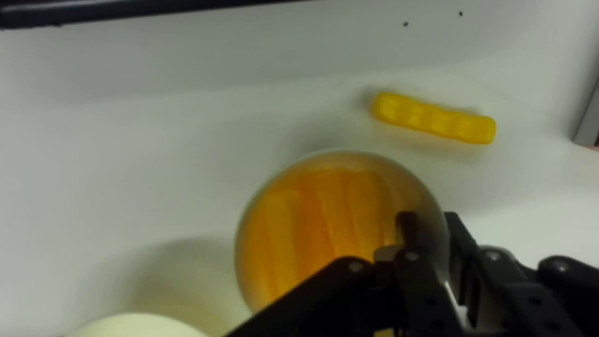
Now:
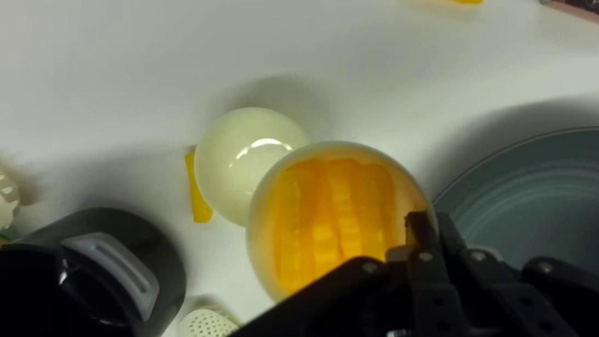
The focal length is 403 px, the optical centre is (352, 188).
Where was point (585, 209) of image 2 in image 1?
out of view
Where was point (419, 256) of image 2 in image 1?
on the gripper
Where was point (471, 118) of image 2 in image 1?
hidden
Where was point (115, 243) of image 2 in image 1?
out of view
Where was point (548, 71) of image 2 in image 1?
[587, 229]
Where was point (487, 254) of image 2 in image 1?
on the gripper
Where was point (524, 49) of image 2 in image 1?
[552, 200]
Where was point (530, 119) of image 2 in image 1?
hidden
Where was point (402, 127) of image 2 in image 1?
hidden
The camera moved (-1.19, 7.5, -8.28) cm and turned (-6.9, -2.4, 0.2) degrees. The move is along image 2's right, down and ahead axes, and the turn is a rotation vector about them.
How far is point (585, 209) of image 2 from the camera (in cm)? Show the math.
Same point in image 1: out of view, so can't triangulate
Depth: about 29.4 cm
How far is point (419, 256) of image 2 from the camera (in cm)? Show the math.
Same point in image 1: it moves with the camera, so can't triangulate
Depth: about 12.8 cm
